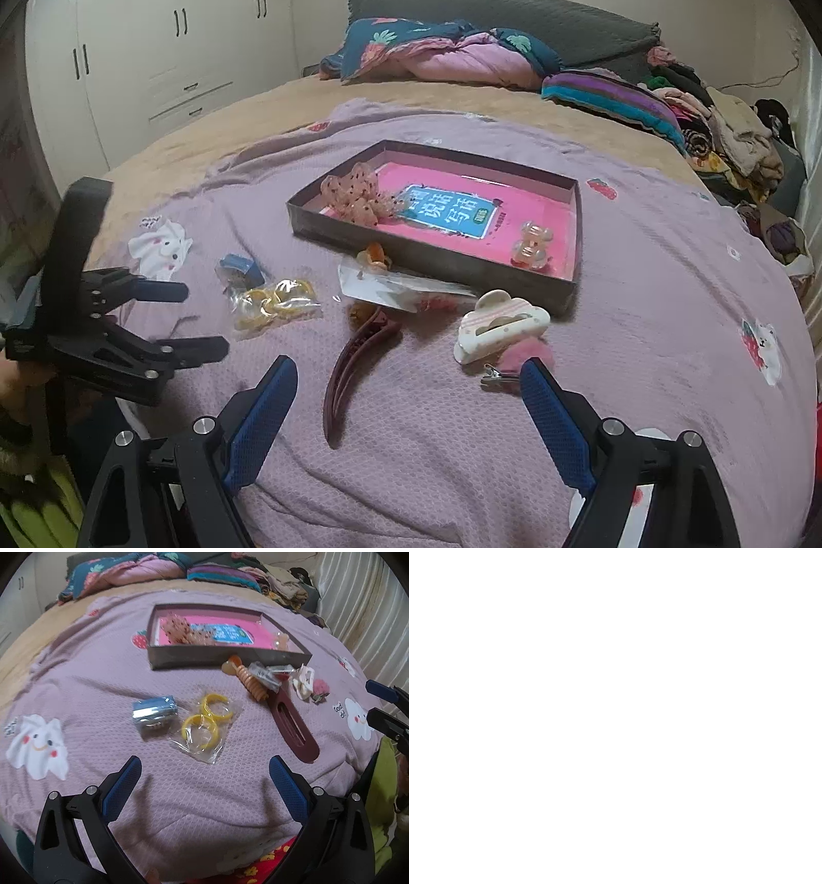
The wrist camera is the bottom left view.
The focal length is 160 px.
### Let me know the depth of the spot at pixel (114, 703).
The spot at pixel (114, 703) sits about 165 mm away.

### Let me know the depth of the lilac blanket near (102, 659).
The lilac blanket near (102, 659) sits about 213 mm away.

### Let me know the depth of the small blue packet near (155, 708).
The small blue packet near (155, 708) sits about 143 mm away.

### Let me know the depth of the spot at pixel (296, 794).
The spot at pixel (296, 794) sits about 67 mm away.

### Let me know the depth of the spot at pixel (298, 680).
The spot at pixel (298, 680) sits about 219 mm away.

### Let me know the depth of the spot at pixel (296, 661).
The spot at pixel (296, 661) sits about 251 mm away.

